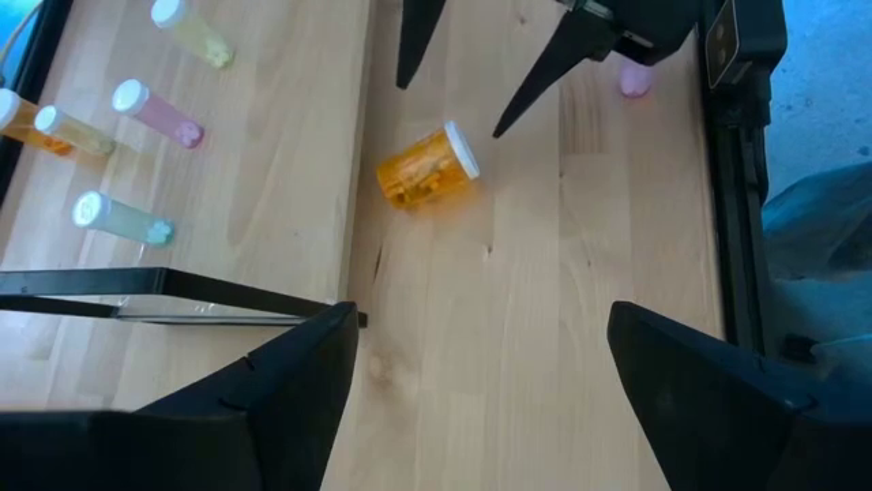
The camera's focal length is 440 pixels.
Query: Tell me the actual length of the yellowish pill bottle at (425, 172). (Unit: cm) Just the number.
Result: 6.9
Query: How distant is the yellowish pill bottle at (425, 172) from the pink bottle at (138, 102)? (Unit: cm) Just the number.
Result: 22.0
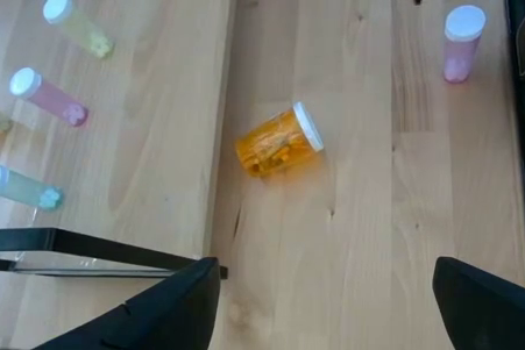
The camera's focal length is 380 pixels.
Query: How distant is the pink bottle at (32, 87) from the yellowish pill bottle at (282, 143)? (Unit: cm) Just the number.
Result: 22.3
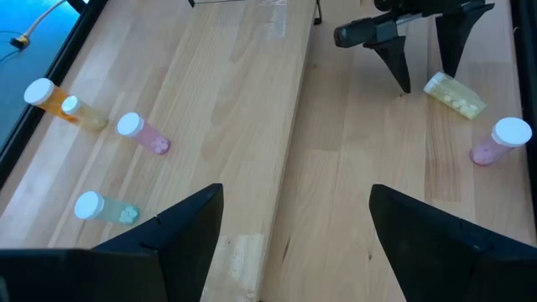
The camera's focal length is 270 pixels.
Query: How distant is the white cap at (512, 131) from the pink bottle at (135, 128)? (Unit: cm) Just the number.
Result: 35.8
